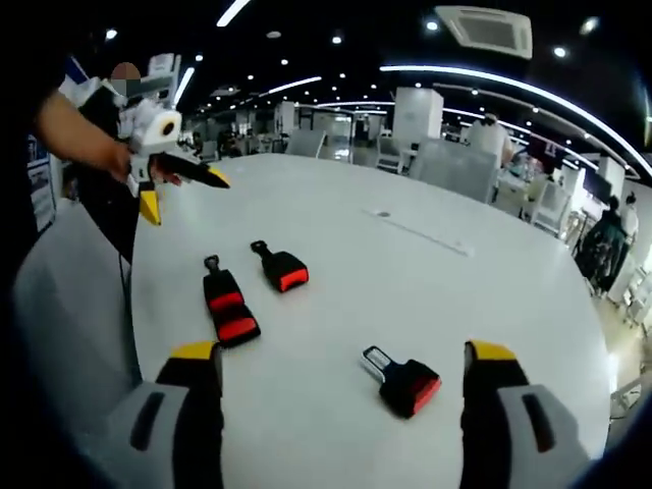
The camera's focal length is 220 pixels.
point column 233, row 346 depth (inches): 8.4
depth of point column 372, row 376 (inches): 7.8
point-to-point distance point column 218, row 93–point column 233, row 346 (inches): 266.6
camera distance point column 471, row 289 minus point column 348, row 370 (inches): 4.8
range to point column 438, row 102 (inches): 147.7
